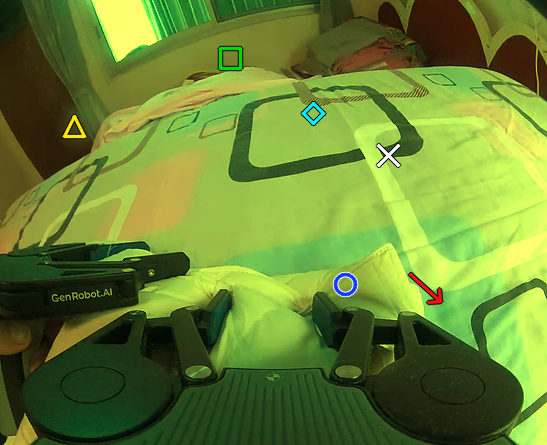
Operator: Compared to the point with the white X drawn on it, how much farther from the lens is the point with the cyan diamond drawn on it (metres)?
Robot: 0.098m.
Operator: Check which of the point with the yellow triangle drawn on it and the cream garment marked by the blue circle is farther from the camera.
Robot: The point with the yellow triangle drawn on it.
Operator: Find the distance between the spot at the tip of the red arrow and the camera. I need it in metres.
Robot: 0.159m.
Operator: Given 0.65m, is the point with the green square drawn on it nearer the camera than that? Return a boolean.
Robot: False
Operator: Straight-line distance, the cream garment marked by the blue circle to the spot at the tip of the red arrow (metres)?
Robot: 0.091m.
